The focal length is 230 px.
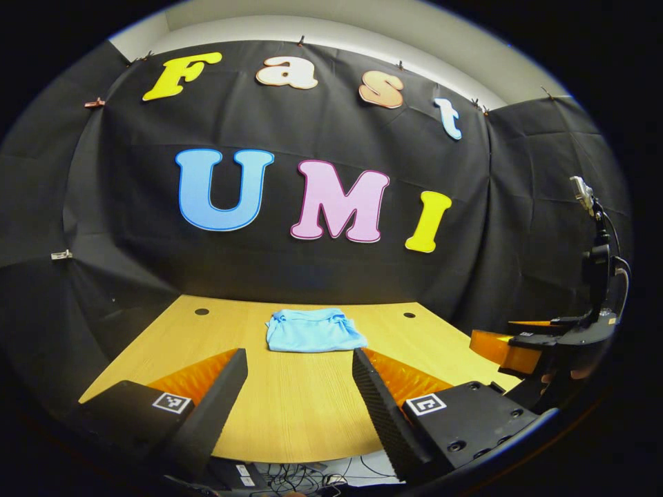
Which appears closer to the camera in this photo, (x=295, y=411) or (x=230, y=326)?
(x=295, y=411)

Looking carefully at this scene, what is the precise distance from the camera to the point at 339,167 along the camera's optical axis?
72.9 centimetres

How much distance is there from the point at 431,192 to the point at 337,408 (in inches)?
36.20

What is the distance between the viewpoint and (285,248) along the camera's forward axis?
764mm

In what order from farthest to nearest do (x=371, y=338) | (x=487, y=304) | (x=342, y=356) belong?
(x=487, y=304) > (x=371, y=338) > (x=342, y=356)

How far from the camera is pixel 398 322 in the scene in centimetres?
78.5

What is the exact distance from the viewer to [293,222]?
0.742m

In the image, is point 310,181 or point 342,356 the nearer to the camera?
point 342,356

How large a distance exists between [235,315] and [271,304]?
168mm

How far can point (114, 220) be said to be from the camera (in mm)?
516

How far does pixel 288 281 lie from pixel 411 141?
0.812 meters

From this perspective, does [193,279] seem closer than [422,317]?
Yes

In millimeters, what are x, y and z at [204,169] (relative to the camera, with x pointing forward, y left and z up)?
(595, 407, 302)

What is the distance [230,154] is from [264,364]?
28.38 inches

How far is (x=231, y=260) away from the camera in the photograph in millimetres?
719

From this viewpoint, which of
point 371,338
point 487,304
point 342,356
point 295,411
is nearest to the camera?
point 295,411

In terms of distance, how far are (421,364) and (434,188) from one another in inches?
30.17

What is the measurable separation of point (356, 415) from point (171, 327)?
587 millimetres

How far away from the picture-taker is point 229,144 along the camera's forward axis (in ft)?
1.966

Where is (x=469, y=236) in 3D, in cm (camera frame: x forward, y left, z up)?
(94.0, -69.0, 7.1)

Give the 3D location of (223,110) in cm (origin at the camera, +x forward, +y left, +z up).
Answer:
(55.2, 34.8, 55.2)

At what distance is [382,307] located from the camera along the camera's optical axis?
3.028 feet

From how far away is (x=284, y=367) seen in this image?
0.463m
